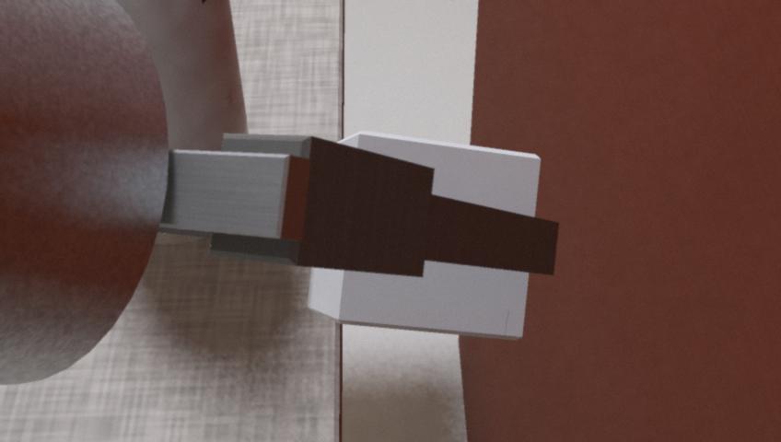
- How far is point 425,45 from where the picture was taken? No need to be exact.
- 173 cm.
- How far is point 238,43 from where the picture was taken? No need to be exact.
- 59 cm.
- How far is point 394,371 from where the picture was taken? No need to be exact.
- 127 cm.
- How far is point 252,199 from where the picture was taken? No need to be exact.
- 15 cm.
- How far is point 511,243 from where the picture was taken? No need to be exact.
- 24 cm.
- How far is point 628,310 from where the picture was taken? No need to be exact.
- 40 cm.
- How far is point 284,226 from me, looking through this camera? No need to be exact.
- 15 cm.
